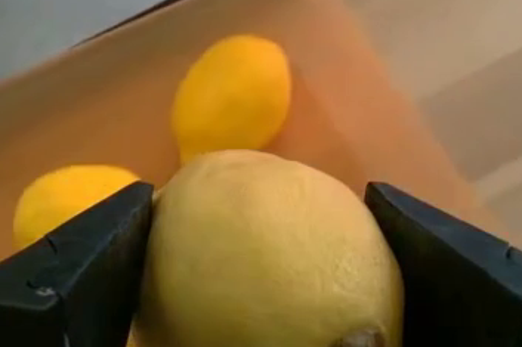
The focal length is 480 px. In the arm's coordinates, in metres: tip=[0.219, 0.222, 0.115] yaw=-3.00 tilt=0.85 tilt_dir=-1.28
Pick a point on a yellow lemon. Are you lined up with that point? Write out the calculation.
Yellow lemon: at (232, 96)
Going straight down, the gripper lands at: (249, 207)
Offset right in the picture ≈ -0.011 m
Offset up in the picture ≈ 0.076 m
Picture right, in the arm's axes = (cos(yaw), sin(yaw)) = (cos(-3.00), sin(-3.00)) = (-0.990, -0.141)
Picture up, in the arm's axes = (-sin(yaw), cos(yaw)) = (0.141, -0.990)
Move = offset right × picture right + offset up × picture up = -0.011 × (-0.990, -0.141) + 0.076 × (0.141, -0.990) = (0.022, -0.074) m
New position = tip + move = (0.219, 0.222) + (0.022, -0.074) = (0.241, 0.148) m
Distance to move = √(0.022² + (-0.074)²) = 0.077 m
Lined up (within 0.02 m)? 0.077 ≥ 0.02, so no
